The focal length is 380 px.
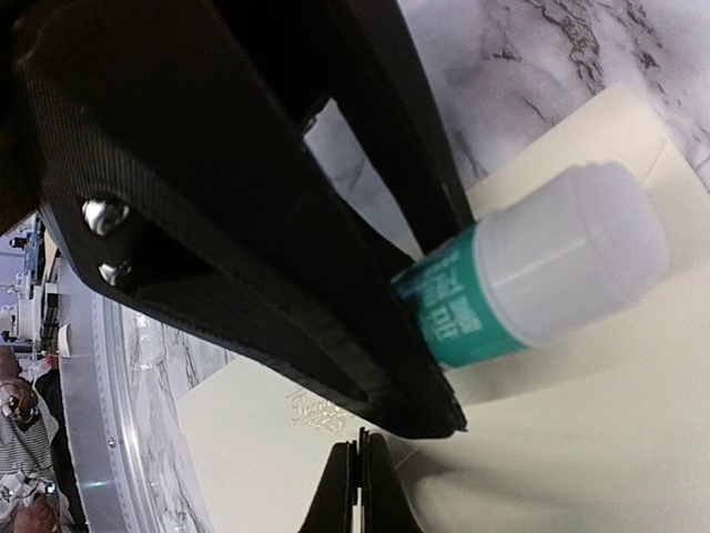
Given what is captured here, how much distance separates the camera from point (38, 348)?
0.779 metres

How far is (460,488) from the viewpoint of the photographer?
0.261 ft

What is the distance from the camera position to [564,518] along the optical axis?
0.062m

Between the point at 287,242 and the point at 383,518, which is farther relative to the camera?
the point at 383,518

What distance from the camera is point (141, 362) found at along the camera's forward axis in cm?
22.4

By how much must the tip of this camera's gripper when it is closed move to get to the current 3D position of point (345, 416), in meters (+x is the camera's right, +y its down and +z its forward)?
(-0.001, -0.008, 0.011)

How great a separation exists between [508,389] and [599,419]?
0.022 m

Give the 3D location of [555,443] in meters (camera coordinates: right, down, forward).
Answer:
(0.045, 0.038, 0.067)

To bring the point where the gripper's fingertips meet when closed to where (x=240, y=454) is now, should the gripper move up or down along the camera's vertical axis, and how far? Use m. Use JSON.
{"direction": "down", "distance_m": 0.026}

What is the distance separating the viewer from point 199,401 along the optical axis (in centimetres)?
16.4

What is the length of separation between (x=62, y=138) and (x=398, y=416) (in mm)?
61

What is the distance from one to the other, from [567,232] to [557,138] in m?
0.053

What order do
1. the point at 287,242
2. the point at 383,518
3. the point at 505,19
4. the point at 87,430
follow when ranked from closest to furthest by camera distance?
the point at 287,242
the point at 383,518
the point at 505,19
the point at 87,430

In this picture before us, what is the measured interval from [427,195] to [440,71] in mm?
54

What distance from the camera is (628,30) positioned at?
60 mm

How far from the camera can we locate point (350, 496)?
0.226 feet

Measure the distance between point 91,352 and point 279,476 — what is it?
337 millimetres

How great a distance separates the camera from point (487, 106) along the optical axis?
85 mm

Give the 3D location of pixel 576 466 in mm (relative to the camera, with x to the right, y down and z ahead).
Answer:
(49, 43, 63)

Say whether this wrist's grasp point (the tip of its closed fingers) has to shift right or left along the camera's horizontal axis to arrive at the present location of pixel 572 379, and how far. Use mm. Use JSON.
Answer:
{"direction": "right", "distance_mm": 46}

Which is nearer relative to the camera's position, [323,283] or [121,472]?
[323,283]

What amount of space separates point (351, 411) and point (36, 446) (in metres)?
1.065

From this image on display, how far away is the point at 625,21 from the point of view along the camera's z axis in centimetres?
6.1

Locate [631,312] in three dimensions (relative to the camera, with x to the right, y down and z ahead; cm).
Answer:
(5.6, 1.0, 6.0)

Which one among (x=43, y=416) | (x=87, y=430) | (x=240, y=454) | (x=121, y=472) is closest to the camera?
(x=240, y=454)

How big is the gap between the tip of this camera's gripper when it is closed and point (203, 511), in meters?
0.128
